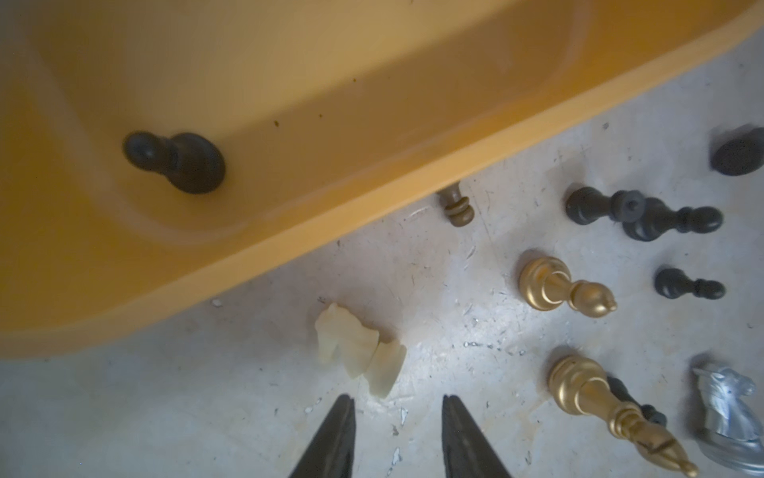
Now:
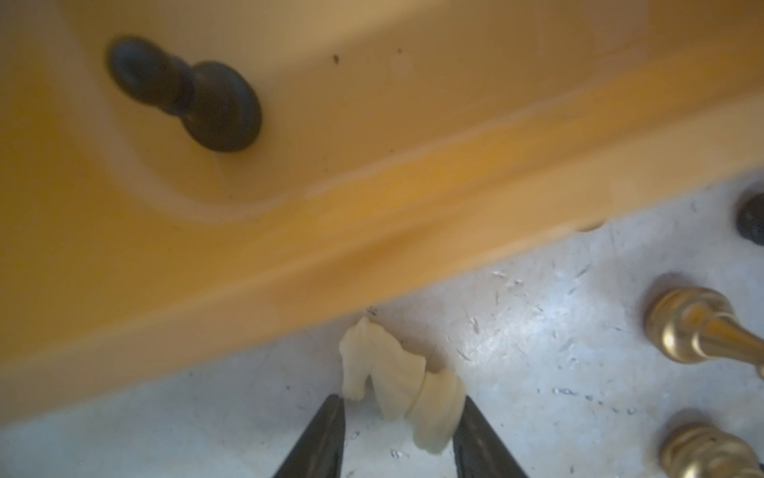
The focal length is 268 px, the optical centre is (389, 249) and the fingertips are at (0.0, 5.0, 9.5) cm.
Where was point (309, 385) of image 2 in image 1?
[278, 364]
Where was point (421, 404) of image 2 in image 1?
[374, 363]
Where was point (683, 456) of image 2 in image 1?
[558, 379]
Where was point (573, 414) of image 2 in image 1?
[481, 360]
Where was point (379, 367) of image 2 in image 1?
[344, 341]
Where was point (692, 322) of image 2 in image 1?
[538, 279]
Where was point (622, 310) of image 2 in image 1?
[502, 279]
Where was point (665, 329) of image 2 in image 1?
[527, 287]
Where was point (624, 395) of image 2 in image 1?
[514, 341]
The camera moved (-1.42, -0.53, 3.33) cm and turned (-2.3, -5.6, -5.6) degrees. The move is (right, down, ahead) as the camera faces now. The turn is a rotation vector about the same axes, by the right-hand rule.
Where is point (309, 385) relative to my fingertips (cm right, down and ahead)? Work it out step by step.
Match in image 1: (278, 364)
Lens distortion: small
Without the rotation = (278, 364) rotated by (2.3, 5.6, 5.6) degrees = (299, 338)
Parallax in y = 338 − 385 = -47 px
Pixels from centre = 338 − 249 = 89 px
Depth = (focal length × move down − pixels from centre × move ahead) / parallax = (268 × (-0.53) − 89 × 3.33) / (-47) = (-142.04 − 296.37) / (-47) = -438.41 / (-47) = 9.3 cm
Right of the camera ≈ -2.8 cm
Down from the camera ≈ 4.4 cm
From the fingertips = (right, down, depth) − fingertips = (-2.8, 4.4, 9.3) − (0.0, 5.0, 9.5) = (-2.8, -0.6, -0.2) cm
Between the fingers? maybe
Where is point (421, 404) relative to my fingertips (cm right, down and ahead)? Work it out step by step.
Match in image 1: (374, 363)
Lens distortion: small
Without the rotation = (374, 363) rotated by (2.3, 5.6, 5.6) degrees = (390, 350)
Parallax in y = 350 − 404 = -54 px
Pixels from centre = 350 − 249 = 101 px
Depth = (focal length × move down − pixels from centre × move ahead) / parallax = (268 × (-0.53) − 101 × 3.33) / (-54) = (-142.04 − 336.33) / (-54) = -478.37 / (-54) = 8.9 cm
Right of the camera ≈ 1.1 cm
Down from the camera ≈ 4.8 cm
From the fingertips = (right, down, depth) − fingertips = (1.1, 4.8, 8.9) − (0.0, 5.0, 9.5) = (1.1, -0.2, -0.6) cm
Between the fingers? yes
